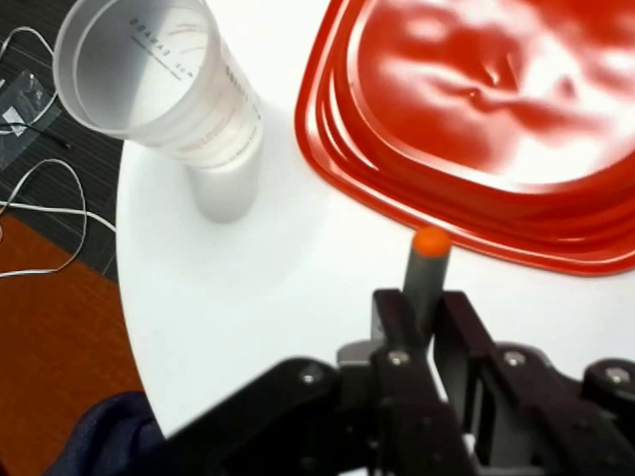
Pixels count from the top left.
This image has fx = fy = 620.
depth check: the surface at (88, 443) vs the surface at (426, 199), which is farther
The surface at (88, 443)
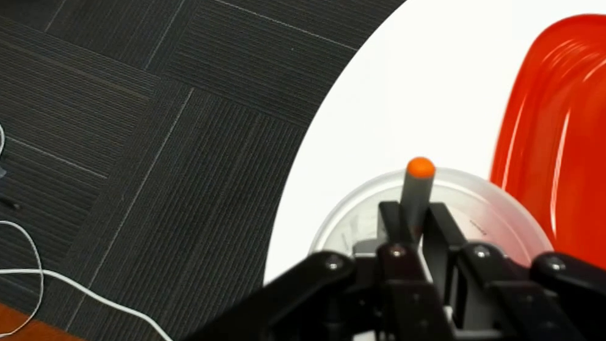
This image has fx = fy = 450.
depth check: the surface at (603, 220) vs the surface at (175, 258), which is farther
The surface at (175, 258)
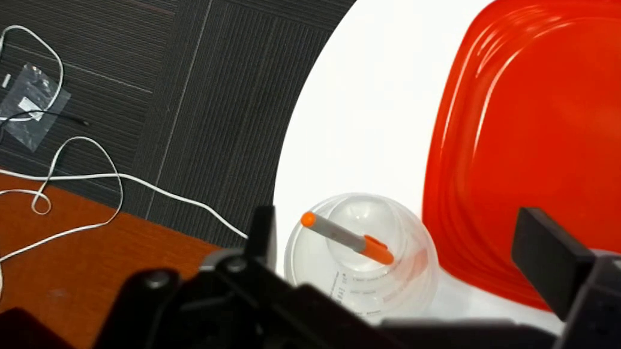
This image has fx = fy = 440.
depth check: the surface at (477, 259) vs the surface at (219, 156), which is farther
The surface at (219, 156)
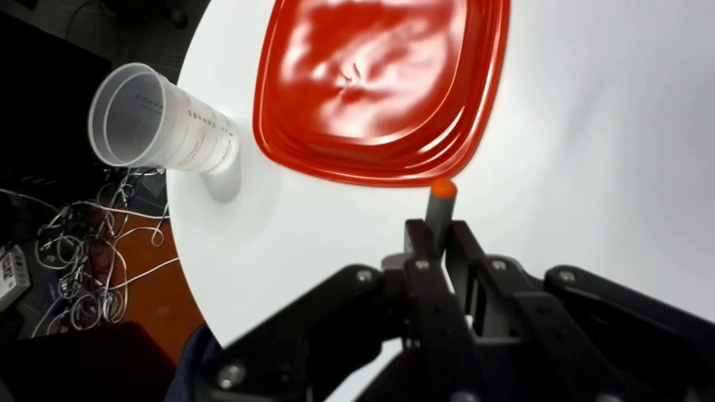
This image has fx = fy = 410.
depth check: the surface at (165, 286) vs the surface at (284, 99), which is farther
The surface at (165, 286)
